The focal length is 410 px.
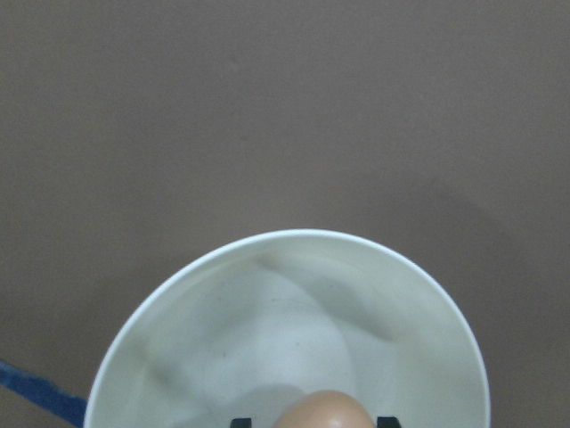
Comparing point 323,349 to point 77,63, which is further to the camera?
point 323,349

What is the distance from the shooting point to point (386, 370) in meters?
0.172

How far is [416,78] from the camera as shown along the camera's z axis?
17.1cm

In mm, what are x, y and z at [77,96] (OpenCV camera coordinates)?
(-76, -43, 150)

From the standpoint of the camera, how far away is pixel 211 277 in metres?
0.159

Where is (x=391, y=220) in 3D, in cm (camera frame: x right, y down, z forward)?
(4.4, 0.2, 17.1)

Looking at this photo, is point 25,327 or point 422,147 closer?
point 25,327

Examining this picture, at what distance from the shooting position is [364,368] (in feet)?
0.568

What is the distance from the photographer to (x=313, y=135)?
165 millimetres

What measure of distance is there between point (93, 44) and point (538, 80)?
0.599ft

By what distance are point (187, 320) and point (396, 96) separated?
12.2cm

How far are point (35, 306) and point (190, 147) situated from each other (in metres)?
0.081

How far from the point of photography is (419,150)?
6.78 inches

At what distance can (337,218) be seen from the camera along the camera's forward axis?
0.168 metres

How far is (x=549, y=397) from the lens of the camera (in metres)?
0.185

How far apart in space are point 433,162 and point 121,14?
13.4 centimetres

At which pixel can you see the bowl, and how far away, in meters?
[177,294], 0.156 meters
